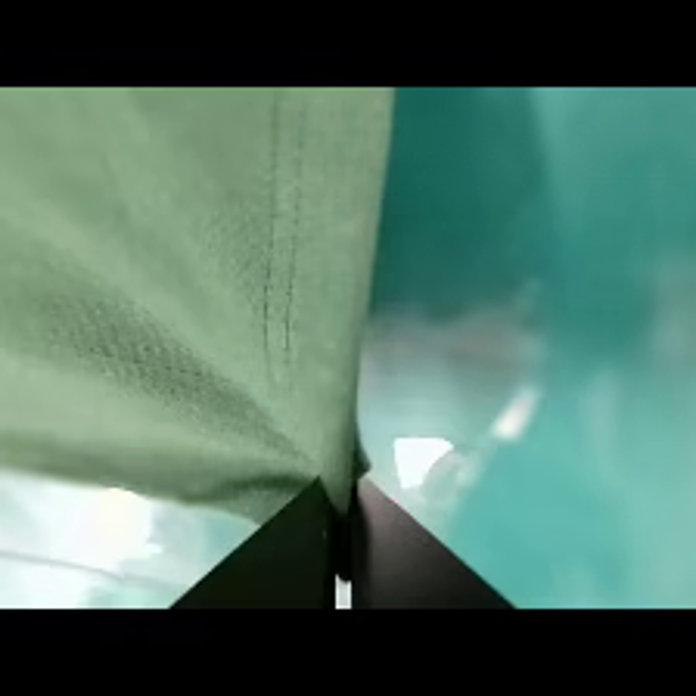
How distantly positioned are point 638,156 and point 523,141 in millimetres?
24

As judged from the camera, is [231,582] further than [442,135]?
No

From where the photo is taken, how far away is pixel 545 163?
15.8 cm

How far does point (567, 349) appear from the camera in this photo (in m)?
0.19

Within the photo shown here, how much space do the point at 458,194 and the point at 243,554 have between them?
0.10m

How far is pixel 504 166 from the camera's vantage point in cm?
16.0

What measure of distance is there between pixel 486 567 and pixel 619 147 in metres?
0.12

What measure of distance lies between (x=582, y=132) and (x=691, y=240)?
1.38 inches

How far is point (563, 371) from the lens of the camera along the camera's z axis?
19.0 centimetres

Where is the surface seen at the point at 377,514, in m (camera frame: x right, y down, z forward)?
(0.015, 0.026, 0.145)

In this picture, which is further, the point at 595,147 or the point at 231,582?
the point at 595,147

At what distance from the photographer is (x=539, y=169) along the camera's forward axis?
15.9cm

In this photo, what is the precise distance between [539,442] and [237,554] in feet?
0.30

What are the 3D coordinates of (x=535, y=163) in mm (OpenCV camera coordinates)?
(52, -50, 158)

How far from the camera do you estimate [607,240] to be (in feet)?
0.54

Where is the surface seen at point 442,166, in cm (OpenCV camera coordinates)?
(3.2, -5.1, 16.3)

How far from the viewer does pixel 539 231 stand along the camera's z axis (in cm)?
16.7

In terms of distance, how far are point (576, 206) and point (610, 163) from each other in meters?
0.01

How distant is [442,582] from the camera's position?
0.371ft

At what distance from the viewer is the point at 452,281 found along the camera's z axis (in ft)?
0.54
